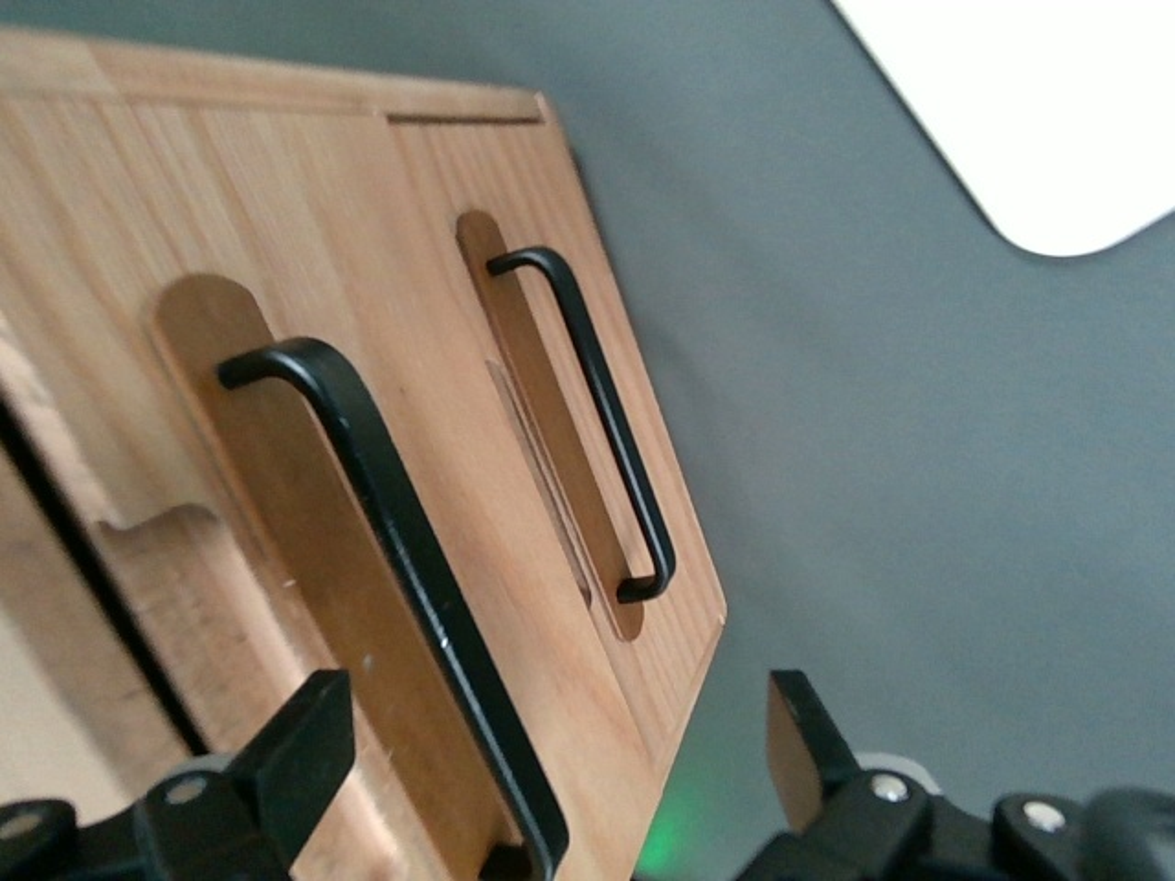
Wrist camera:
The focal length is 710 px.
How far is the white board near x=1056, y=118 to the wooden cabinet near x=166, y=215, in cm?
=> The real-world distance between the white board near x=1056, y=118 and the wooden cabinet near x=166, y=215 is approximately 35.0 centimeters.
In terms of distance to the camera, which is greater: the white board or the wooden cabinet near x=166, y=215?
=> In this photo, of the white board and the wooden cabinet near x=166, y=215, the more distant one is the white board.
